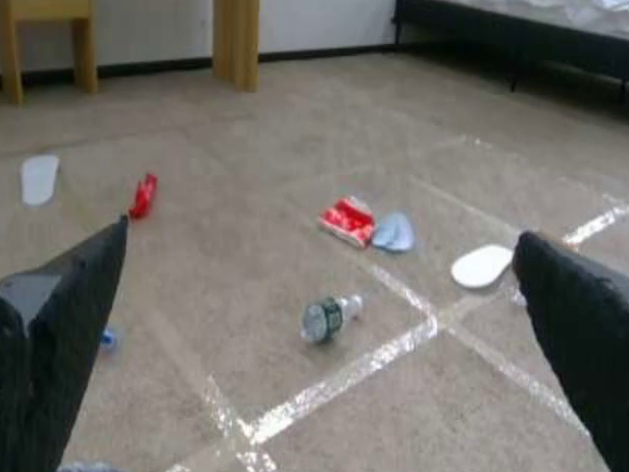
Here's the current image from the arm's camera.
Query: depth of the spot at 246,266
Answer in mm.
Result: about 1259 mm
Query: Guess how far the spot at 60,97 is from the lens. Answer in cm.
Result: about 215.7 cm
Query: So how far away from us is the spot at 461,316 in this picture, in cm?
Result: about 119.1 cm
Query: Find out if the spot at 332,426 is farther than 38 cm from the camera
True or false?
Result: true
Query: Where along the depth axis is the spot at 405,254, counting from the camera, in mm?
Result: about 1387 mm
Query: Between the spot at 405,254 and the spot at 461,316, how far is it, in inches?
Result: about 9.4 in
